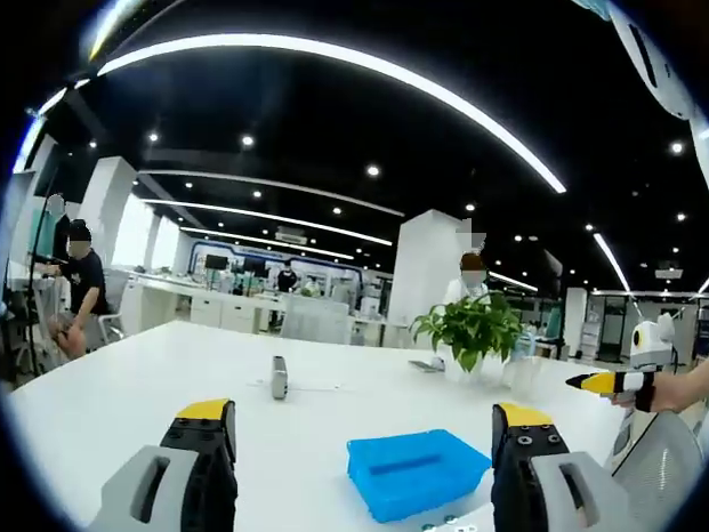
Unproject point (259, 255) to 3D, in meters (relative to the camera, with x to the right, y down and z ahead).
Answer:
(-2.261, -0.289, 5.449)

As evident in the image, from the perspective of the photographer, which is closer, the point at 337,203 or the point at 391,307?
the point at 391,307

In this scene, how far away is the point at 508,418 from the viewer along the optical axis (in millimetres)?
72

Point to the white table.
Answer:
[125,413]

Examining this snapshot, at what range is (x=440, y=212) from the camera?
3.238 m

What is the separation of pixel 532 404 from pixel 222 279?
218.25 inches

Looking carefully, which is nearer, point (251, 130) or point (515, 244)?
point (251, 130)

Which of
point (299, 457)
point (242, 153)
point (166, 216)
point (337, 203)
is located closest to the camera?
point (299, 457)

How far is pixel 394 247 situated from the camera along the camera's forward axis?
542.4 centimetres

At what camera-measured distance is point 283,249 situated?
17.915 ft

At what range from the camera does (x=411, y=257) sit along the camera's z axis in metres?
3.467

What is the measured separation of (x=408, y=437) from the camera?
27.6cm

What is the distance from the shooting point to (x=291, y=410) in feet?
1.330

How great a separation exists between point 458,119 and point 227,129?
2.545 m

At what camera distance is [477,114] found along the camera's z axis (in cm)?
123.7

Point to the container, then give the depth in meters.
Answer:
(416, 470), 0.244 meters

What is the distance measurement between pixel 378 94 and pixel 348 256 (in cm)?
393.4

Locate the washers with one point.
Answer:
[450, 518]

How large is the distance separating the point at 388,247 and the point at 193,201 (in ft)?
14.747

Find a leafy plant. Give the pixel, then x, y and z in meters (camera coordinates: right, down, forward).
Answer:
(473, 328), at (0.362, 0.185, 0.653)

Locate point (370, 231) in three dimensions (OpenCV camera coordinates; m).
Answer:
(0.337, -0.744, 5.101)
